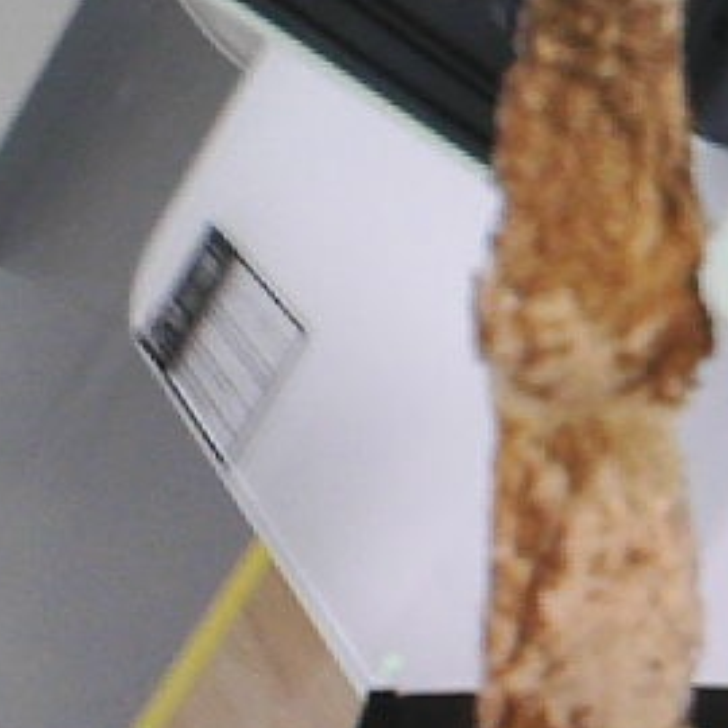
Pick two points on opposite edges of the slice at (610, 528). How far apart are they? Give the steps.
Actual size ≈ 1.4 cm
Endpoints: (492, 528), (691, 528)
Apparent size = 691 - 492 = 199 px
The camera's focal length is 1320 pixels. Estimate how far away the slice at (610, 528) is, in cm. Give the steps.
Distance = focal length × actual size / apparent size = 1320 × 1.4 / 199 = 9.3 cm
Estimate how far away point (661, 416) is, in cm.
9.3
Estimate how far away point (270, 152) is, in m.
0.632
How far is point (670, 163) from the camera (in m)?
0.098
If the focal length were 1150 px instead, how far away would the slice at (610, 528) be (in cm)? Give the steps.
Distance = focal length × actual size / apparent size = 1150 × 1.4 / 199 = 8.1 cm
